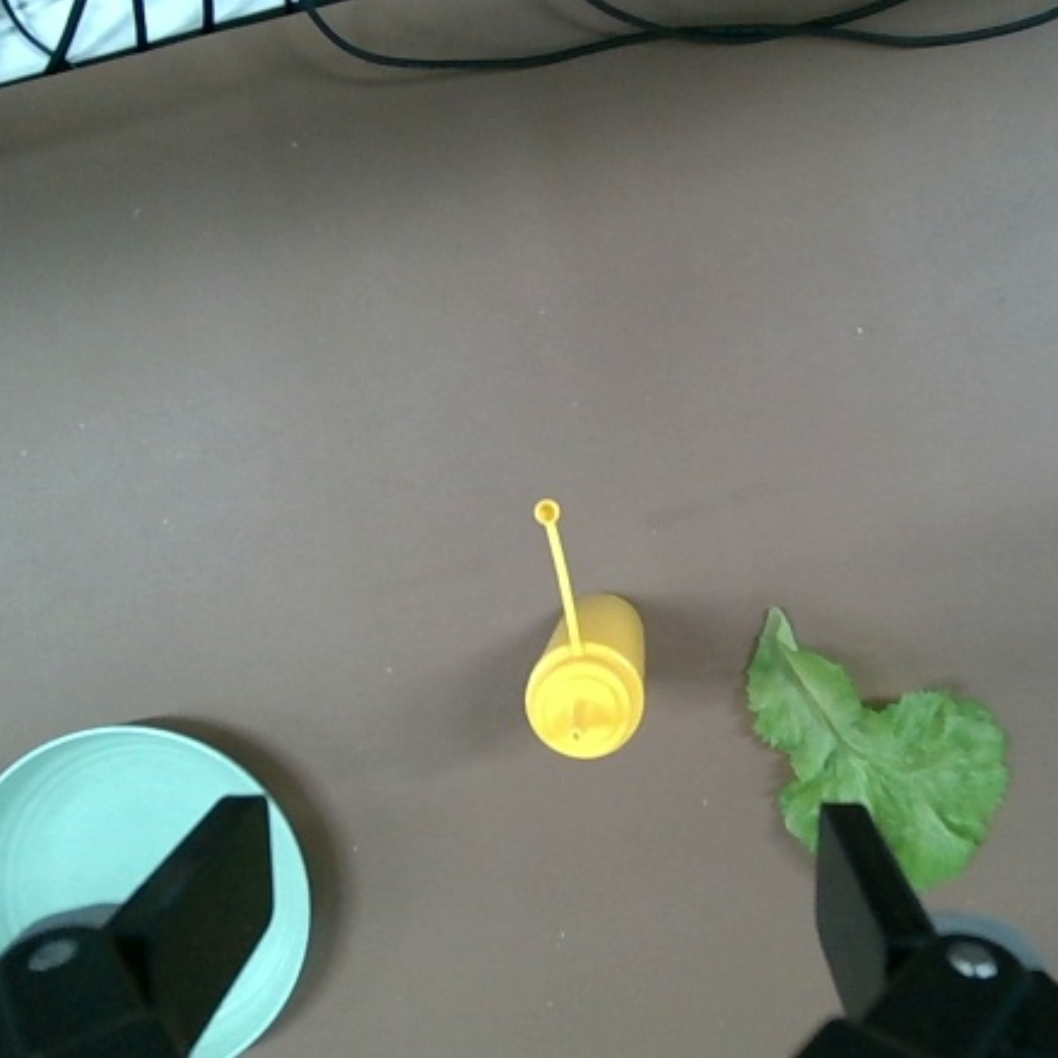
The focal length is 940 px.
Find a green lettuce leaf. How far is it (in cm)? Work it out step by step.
Location: (921, 757)
Endpoints: (752, 709), (988, 820)
Size in pixels = √((988 − 752)² + (820 − 709)²) = 261 px
Physical size ≈ 14.1 cm
Distance from the camera = focal length × physical size ÷ size in pixels = 940 × 14.1 ÷ 261 = 50.8 cm
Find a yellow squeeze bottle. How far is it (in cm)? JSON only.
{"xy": [589, 673], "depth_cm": 36.2}
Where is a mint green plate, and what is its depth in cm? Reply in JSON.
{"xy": [68, 830], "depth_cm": 51.9}
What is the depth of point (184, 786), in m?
0.516
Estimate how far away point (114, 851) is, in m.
0.520
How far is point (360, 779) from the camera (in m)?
0.519
